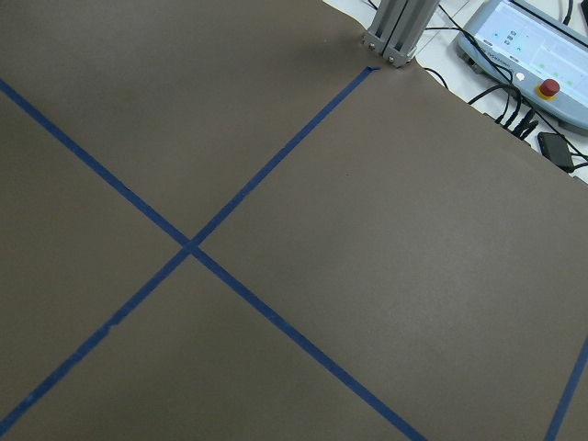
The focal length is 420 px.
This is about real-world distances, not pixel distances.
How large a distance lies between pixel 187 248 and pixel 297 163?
0.159 m

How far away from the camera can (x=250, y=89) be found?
52.8 cm

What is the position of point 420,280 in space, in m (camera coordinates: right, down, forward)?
(0.136, 0.067, 0.460)

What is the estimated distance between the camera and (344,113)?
53.9cm

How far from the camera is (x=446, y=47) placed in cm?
77.0

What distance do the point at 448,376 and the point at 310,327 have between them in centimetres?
14.7

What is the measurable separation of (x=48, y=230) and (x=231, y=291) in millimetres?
187

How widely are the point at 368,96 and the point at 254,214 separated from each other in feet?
0.762

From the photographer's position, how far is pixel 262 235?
450 mm

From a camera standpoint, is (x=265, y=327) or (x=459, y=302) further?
(x=459, y=302)

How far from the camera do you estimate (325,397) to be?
39.4cm

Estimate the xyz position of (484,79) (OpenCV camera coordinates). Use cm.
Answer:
(33.4, -24.6, 74.8)

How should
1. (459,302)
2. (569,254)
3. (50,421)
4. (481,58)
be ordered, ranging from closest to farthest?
(50,421), (459,302), (569,254), (481,58)

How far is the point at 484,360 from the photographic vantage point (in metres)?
0.435

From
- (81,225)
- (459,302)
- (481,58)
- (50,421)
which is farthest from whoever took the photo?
(481,58)

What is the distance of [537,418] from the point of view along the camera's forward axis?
420 millimetres

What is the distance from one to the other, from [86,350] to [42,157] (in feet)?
0.685

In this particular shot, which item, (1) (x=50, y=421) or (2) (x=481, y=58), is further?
(2) (x=481, y=58)

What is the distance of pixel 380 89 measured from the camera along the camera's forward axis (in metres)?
0.566

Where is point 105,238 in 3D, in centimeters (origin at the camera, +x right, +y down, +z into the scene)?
(-18.7, 1.9, 41.9)

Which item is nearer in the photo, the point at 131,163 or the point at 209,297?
the point at 209,297

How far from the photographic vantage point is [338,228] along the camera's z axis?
470 mm

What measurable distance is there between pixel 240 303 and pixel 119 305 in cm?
11.1
